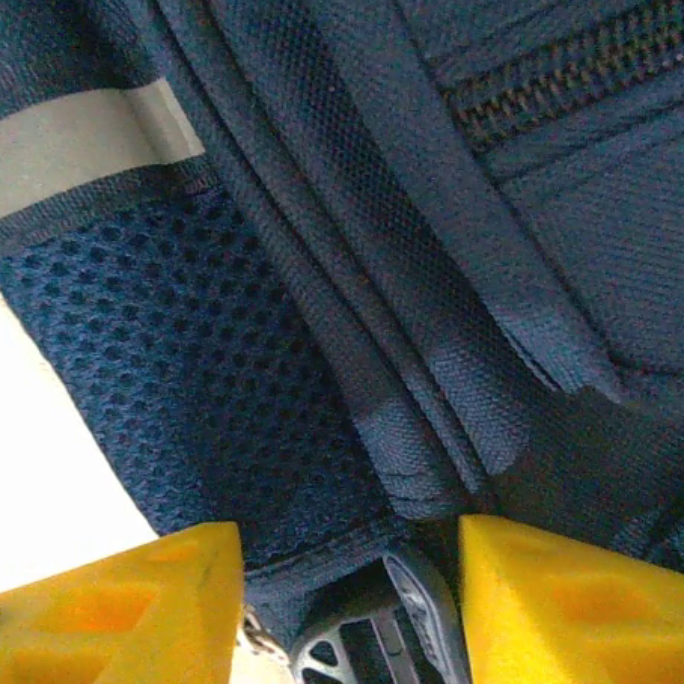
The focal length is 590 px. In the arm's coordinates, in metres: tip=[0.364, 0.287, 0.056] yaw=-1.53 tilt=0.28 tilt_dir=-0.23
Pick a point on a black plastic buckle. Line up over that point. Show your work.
Black plastic buckle: at (398, 635)
Going straight down, the gripper lands at: (349, 545)
Gap right in the picture ~ 0.009 m
Gap up in the picture ~ -0.019 m
Picture right, in the arm's axes = (cos(yaw), sin(yaw)) = (cos(-1.53), sin(-1.53)) = (0.041, -0.999)
Picture up, in the arm's axes = (-sin(yaw), cos(yaw)) = (0.999, 0.041)
Move = gap right * picture right + gap up * picture up = 0.009 * (0.041, -0.999) + (-0.019) * (0.999, 0.041) = (-0.019, -0.010) m
Goal = tip + move = (0.364, 0.287) + (-0.019, -0.010) = (0.345, 0.277) m
Distance to move = sqrt((-0.019)**2 + (-0.010)**2) = 0.021 m
Lined up before moving (within 0.02 m)? 0.021 >= 0.02, so no
